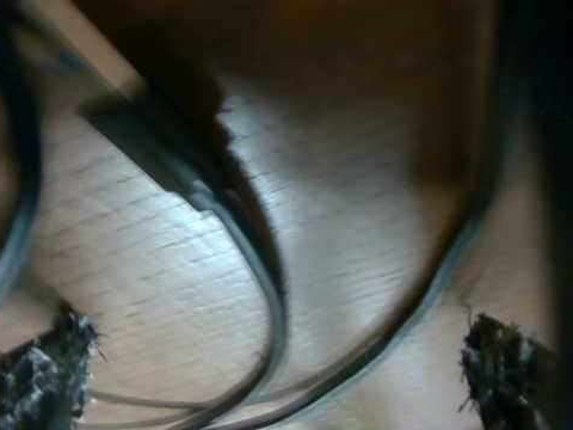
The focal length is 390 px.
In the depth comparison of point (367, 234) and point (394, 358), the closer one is point (367, 234).
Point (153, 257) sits 8.0 cm from the camera.
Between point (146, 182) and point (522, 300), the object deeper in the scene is point (522, 300).
